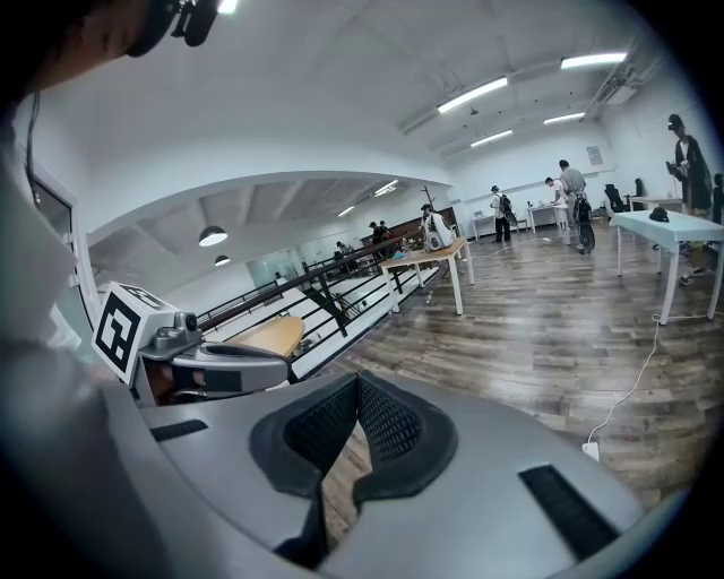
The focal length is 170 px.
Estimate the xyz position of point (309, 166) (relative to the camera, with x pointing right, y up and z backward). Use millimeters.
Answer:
(-622, 1510, -1872)

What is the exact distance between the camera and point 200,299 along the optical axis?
4860 mm

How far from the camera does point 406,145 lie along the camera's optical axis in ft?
11.836

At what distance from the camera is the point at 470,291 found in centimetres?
231.1

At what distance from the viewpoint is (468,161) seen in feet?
15.619

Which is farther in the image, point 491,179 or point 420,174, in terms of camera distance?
point 491,179

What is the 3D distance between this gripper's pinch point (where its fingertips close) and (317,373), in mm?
1875

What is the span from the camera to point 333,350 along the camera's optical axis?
6.412 ft

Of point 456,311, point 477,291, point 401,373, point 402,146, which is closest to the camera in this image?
point 401,373

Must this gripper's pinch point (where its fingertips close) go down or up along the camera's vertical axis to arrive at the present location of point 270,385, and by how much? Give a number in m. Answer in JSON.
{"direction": "down", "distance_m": 0.036}

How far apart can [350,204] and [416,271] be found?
14.905 feet

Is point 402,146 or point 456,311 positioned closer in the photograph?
point 456,311

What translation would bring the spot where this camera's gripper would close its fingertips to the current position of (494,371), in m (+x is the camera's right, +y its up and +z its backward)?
(0.995, -0.566, -0.873)

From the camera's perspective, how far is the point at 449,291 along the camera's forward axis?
257.7 cm

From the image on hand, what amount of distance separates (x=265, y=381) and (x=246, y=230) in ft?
24.527

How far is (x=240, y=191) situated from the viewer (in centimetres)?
379.4

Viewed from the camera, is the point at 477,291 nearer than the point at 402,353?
No

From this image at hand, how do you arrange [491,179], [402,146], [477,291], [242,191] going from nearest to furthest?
1. [477,291]
2. [402,146]
3. [242,191]
4. [491,179]

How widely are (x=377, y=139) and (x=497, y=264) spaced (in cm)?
347.2

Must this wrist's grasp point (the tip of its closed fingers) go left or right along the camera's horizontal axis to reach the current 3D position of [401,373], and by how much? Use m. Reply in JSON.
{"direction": "right", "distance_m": 0.367}

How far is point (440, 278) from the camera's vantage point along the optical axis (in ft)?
10.729

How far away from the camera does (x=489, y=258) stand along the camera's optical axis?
132.92 inches

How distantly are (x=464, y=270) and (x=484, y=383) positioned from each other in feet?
9.245

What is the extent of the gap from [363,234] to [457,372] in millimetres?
6281

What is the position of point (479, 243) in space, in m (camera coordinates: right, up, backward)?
(4.209, 1.491, -5.211)

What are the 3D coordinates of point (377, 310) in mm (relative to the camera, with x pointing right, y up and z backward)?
(284, -371, -2608)

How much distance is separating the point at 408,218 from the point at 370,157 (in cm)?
403.5
